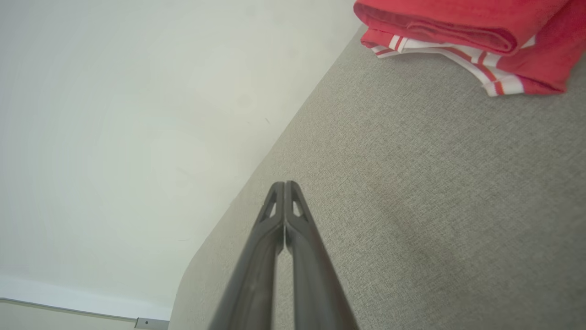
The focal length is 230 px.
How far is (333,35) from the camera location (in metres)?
0.513

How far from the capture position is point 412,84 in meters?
0.226

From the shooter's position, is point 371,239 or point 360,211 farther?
point 360,211

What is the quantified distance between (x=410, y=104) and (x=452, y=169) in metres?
0.088

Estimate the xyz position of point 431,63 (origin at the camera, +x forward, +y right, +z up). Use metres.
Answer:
(0.217, 0.137, 0.117)

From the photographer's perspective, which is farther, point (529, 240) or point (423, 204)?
point (423, 204)

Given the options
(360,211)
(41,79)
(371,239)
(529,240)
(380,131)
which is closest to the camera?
(529,240)

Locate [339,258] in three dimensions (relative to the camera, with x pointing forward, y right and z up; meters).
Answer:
(0.209, 0.044, -0.071)

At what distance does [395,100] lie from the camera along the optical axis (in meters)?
0.237

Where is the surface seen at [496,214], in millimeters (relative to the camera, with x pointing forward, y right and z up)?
(130, 121, -19)

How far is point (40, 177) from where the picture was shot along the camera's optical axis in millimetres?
530

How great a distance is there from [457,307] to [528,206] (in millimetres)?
69

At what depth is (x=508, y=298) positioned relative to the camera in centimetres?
11.3

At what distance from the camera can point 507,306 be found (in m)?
0.111

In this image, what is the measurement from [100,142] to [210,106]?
0.277 meters

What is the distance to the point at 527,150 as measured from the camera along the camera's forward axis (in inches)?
5.06

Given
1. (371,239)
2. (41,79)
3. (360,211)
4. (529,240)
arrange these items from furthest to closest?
(41,79) → (360,211) → (371,239) → (529,240)

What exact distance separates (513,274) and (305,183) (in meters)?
0.231

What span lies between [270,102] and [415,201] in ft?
1.583

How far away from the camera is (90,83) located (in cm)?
49.3

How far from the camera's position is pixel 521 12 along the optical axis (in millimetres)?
127
